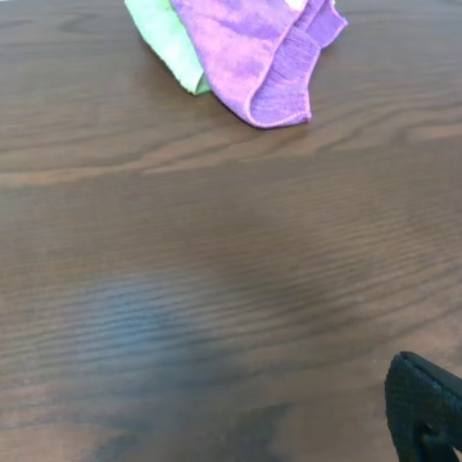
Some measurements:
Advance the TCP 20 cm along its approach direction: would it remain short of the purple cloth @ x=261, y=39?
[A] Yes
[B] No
A
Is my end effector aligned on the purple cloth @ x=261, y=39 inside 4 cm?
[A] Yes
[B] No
B
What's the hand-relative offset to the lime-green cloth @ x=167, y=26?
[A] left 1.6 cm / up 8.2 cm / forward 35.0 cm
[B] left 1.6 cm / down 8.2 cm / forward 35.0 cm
A
